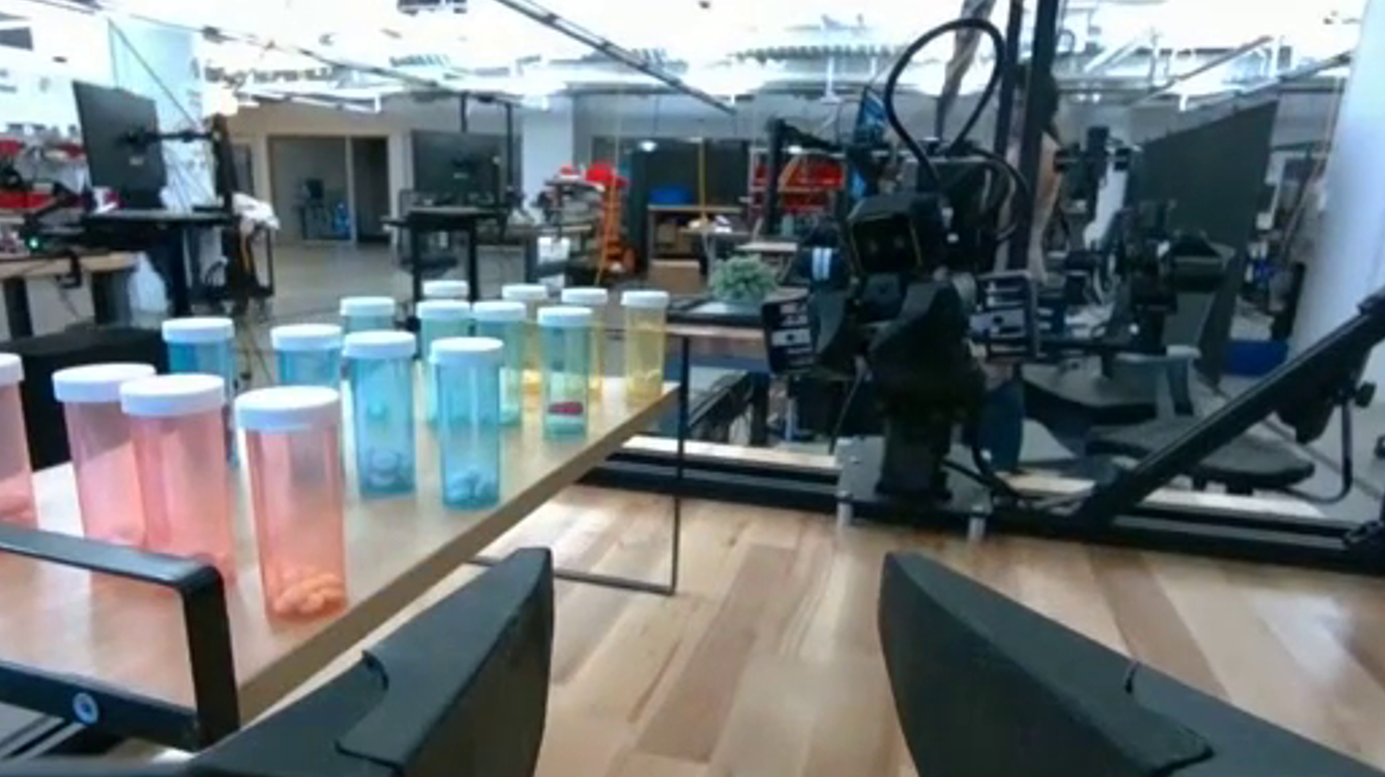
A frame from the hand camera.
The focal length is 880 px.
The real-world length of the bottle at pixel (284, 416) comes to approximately 6.4 cm.
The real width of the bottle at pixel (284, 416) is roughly 2.3 cm.
